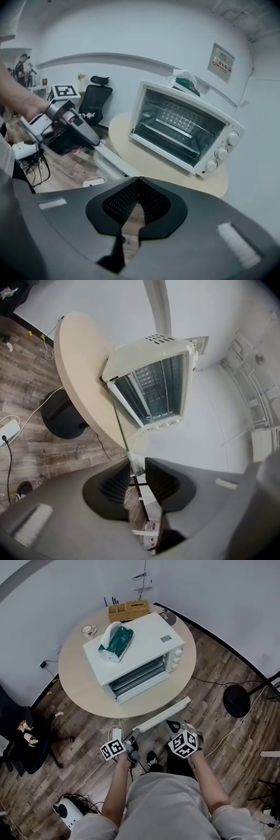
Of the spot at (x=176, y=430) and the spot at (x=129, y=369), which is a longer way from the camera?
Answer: the spot at (x=176, y=430)
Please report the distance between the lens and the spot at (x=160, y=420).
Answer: 0.45 m
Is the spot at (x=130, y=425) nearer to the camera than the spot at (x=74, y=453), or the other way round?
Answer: the spot at (x=130, y=425)
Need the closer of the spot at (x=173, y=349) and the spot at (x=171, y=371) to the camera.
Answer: the spot at (x=173, y=349)
